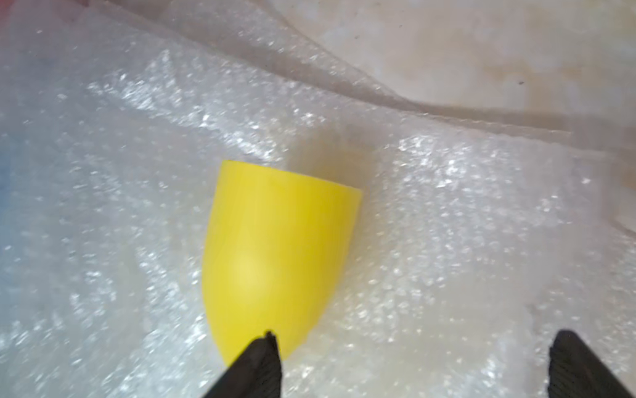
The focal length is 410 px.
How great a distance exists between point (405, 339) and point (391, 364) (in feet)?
0.056

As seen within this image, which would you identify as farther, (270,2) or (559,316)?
(270,2)

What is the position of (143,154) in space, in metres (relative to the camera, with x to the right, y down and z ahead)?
(-0.116, -0.031, 0.318)

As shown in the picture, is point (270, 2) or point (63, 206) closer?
point (63, 206)

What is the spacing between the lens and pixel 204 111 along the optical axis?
326 millimetres

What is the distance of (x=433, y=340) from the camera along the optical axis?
0.900ft

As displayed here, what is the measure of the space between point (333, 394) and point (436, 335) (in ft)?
0.248

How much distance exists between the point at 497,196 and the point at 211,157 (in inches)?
8.15

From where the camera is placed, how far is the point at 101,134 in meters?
0.313

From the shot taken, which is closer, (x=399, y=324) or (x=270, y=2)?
(x=399, y=324)

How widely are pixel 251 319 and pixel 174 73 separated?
0.597 feet

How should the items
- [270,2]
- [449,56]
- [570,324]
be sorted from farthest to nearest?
[270,2] > [449,56] > [570,324]

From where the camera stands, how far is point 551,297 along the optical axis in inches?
10.20

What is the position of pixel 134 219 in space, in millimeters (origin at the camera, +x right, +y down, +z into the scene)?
(-116, 10, 311)

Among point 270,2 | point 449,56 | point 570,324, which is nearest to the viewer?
point 570,324

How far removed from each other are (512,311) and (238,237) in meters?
0.177

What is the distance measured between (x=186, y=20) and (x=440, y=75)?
9.01 inches

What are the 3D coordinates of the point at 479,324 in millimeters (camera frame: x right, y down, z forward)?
(107, 76, 268)

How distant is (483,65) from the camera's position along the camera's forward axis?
0.291 meters

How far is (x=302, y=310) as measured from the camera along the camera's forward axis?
0.245m

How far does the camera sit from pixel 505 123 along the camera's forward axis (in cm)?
28.2

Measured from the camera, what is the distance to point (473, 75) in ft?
0.961

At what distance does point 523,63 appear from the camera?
28.1 centimetres
